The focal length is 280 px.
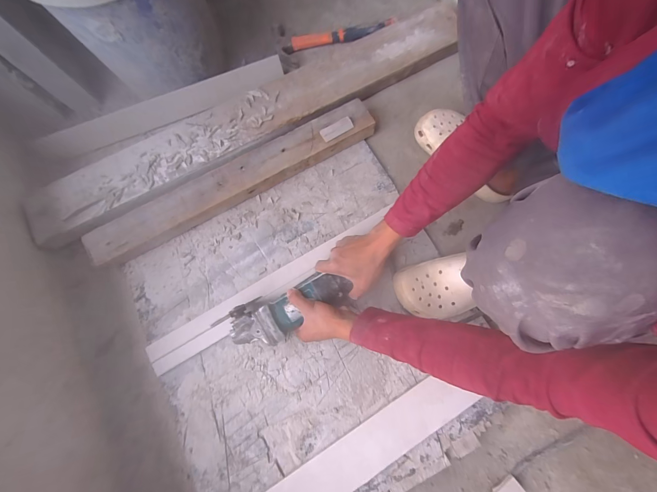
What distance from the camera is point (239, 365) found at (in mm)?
537

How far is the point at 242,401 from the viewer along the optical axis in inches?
20.42

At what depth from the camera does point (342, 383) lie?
1.706 ft

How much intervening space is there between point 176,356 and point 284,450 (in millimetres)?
262

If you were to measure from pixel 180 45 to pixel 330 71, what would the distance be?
315 millimetres

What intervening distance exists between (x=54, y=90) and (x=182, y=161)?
1.105ft

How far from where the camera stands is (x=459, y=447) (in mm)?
472

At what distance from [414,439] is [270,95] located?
0.741 metres

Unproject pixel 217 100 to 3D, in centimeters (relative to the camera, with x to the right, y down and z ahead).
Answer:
(-27.5, -36.1, 69.0)

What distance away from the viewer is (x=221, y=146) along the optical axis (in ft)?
1.966

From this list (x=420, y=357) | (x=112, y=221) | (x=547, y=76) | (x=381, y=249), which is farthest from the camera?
(x=112, y=221)

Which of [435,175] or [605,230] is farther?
[435,175]

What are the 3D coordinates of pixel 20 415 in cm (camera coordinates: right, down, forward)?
(-43.4, 23.9, 39.3)

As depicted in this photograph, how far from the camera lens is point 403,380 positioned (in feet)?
1.699

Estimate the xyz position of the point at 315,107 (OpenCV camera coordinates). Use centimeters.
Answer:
(-2.8, -31.2, 62.9)

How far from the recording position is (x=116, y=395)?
51.3 centimetres

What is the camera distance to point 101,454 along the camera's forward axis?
1.544 ft

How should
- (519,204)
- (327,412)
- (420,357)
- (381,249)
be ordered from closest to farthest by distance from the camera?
(519,204), (420,357), (381,249), (327,412)

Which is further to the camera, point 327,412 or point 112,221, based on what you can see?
point 112,221

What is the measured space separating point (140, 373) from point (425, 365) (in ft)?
1.762

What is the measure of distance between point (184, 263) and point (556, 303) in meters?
0.611

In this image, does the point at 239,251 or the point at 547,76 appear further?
the point at 239,251

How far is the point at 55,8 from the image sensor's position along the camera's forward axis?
1.447 ft
